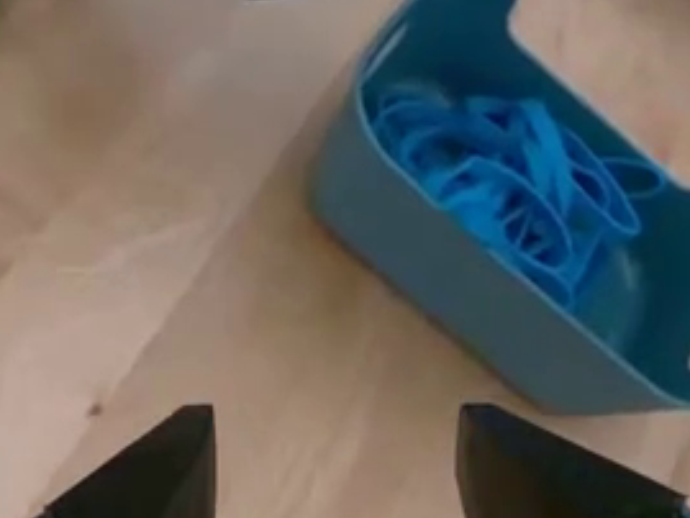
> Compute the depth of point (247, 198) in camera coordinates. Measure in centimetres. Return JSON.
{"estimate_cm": 28.5}
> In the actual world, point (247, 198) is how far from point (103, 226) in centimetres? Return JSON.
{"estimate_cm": 5.1}
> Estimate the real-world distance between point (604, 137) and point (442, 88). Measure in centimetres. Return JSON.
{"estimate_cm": 6.2}
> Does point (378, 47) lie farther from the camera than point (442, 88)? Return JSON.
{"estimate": false}
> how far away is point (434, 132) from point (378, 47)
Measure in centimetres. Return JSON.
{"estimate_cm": 5.9}
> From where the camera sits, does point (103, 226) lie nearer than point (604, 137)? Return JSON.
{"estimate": true}
